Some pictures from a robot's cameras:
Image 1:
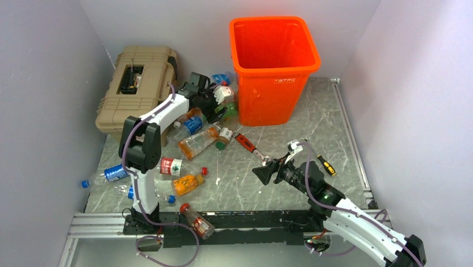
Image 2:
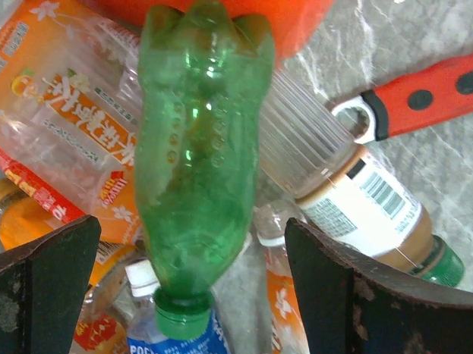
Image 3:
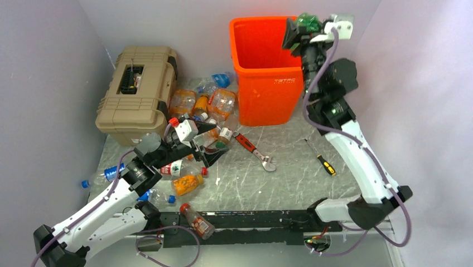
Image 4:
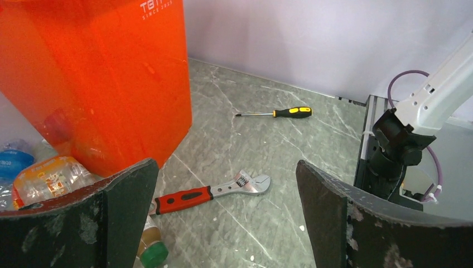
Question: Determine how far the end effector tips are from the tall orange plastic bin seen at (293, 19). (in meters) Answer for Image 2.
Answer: 0.110 meters.

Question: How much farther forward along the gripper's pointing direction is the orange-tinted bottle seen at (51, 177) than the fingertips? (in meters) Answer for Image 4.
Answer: 0.133 meters.

